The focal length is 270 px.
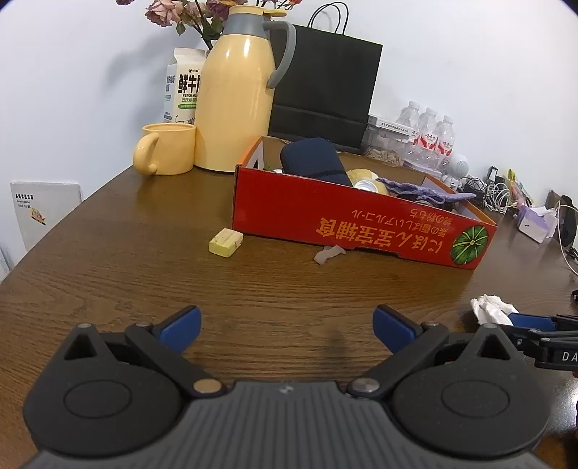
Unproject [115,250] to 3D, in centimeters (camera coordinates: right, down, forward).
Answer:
(-16.4, 0.9, 22.0)

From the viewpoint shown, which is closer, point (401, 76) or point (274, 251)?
point (274, 251)

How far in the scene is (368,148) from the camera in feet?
1.96

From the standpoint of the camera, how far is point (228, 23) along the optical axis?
0.35 m

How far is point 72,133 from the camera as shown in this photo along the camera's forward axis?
1.935 ft

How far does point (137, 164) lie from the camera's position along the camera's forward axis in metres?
0.34

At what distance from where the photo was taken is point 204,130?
16.56 inches

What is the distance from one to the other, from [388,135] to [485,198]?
46.4cm

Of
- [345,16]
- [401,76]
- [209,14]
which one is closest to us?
[209,14]

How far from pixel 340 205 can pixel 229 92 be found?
0.935 feet

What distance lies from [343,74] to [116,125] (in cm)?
62.2

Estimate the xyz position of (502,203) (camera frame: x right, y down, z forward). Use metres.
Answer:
(0.735, -0.129, 0.706)

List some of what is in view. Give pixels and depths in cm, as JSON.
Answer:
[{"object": "yellow eraser", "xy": [227, 242], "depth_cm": 24.5}, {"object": "pale scrap", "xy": [328, 253], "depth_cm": 27.1}]

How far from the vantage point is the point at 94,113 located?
575 millimetres

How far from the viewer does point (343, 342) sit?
7.13 inches

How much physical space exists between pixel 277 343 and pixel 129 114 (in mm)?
741

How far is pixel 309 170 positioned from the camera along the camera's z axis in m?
0.31

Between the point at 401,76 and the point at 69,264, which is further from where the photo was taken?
the point at 401,76
